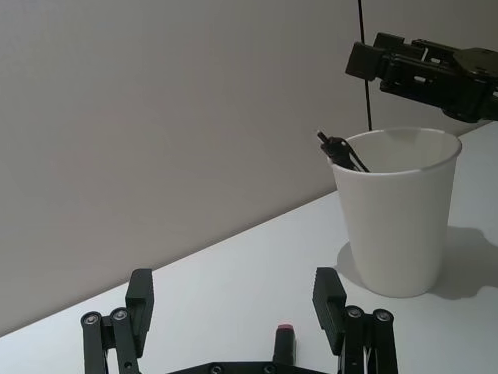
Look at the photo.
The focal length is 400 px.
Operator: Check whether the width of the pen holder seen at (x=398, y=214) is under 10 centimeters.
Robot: yes
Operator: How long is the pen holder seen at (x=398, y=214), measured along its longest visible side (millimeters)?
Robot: 132 millimeters
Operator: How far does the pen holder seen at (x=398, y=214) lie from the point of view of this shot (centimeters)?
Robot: 26.1 centimeters
